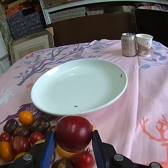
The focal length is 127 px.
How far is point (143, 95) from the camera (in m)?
0.270
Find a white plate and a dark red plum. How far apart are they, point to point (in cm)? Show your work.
White plate: pixel (79, 87), depth ≈ 34.8 cm
Dark red plum: pixel (73, 133), depth ≈ 11.1 cm
Difference across the image ≈ 7.0 cm
Depth difference = 34.8 − 11.1 = 23.7 cm
Straight-line distance = √(difference across the image² + depth difference²) = √(7.0² + 23.7²) = 24.7 cm
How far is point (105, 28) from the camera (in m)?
1.057
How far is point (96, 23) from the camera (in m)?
1.052
